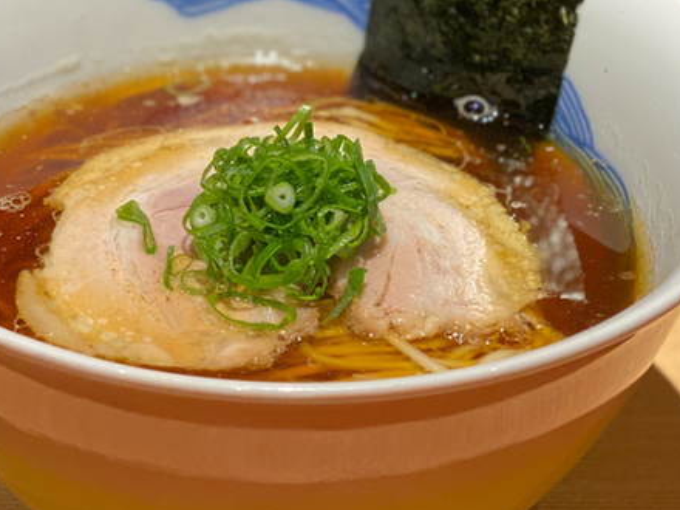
**Question:** Jaw opening for the scallion garnish at (282, 220) (centimetres)? Roughly is fine. Tell me briefly.
**Answer:** Looks like 4 centimetres.

**Question:** Along whichever side is longest, how long is the sliced pork at (184, 329) (centimetres)? Roughly is fine. Tell me briefly.
**Answer:** It's 10 centimetres long.

**Question:** What depth would a depth sensor at the camera report for the scallion garnish at (282, 220) (centimetres)? Roughly is fine. Tell me briefly.
**Answer:** It's 32 centimetres away.

**Question:** what is distance between the scallion garnish at (282, 220) and the sliced pork at (184, 329)
Report lengths in centimetres. Roughly is fine. Tell me briefly.
**Answer:** 3 centimetres or so.

